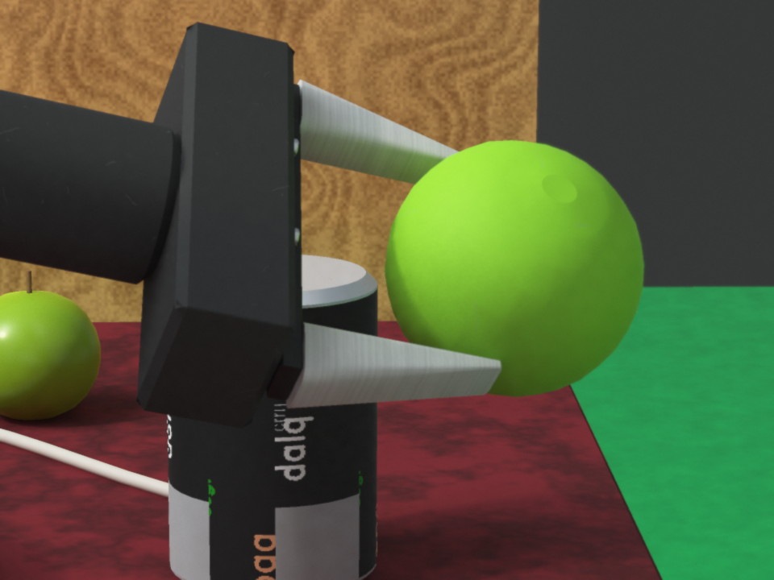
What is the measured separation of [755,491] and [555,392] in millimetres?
2810

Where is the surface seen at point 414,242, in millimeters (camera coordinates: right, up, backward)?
(7, 13, -595)

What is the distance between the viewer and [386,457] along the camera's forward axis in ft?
3.022

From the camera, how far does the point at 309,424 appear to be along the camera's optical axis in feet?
2.404

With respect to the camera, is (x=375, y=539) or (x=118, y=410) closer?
(x=375, y=539)

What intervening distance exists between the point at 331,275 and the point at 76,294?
0.577 m

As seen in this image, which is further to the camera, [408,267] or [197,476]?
[197,476]

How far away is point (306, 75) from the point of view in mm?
1282

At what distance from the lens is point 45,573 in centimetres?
77.7

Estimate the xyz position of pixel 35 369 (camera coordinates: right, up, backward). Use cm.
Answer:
(-15.3, -3.5, -94.6)

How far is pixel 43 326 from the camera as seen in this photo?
95.0cm

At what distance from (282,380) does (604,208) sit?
0.338ft

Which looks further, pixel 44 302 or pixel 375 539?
pixel 44 302

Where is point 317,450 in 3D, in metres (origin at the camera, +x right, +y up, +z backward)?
(-0.024, -0.055, -0.736)

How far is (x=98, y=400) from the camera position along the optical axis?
1.009m

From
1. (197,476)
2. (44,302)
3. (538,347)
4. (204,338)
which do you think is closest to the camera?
(204,338)

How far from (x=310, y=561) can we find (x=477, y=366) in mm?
181

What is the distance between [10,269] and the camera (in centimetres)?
130.0

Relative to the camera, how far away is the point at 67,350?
95.2 cm

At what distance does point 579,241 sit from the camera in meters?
0.586

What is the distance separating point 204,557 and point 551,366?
7.90 inches

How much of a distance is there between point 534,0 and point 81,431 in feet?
1.488

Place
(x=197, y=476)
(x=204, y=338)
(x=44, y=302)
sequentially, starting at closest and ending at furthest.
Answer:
(x=204, y=338), (x=197, y=476), (x=44, y=302)
